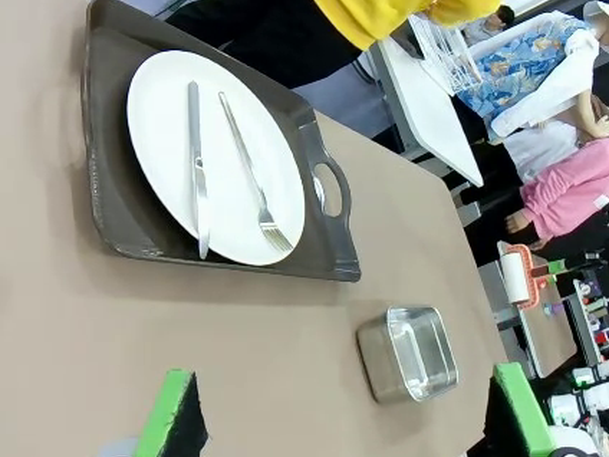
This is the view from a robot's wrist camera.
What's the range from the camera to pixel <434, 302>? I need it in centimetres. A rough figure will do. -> 91 centimeters.
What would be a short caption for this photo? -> Tableware and a metal container on a table
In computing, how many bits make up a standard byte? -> Eight bits
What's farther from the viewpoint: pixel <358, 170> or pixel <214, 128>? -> Pixel <358, 170>.
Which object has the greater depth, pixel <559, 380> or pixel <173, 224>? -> Pixel <559, 380>.
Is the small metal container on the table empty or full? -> The small metal container is empty.
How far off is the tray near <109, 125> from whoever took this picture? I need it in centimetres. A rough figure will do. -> 45 centimeters.
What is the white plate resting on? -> A dark tray with a handle
